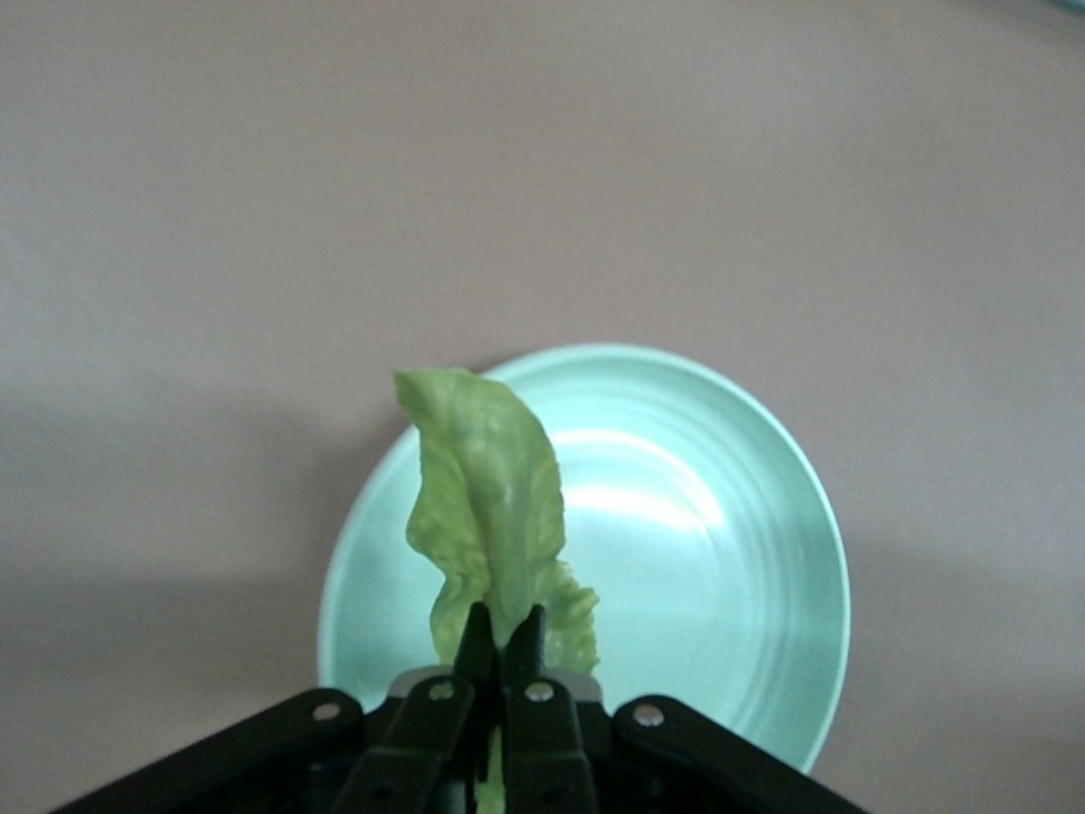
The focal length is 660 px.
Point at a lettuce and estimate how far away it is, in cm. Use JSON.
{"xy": [487, 518], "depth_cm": 13.6}
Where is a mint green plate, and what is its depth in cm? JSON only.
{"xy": [702, 533], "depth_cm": 27.0}
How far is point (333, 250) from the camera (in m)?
0.24
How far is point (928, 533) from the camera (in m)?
0.31
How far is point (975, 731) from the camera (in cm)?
31.7
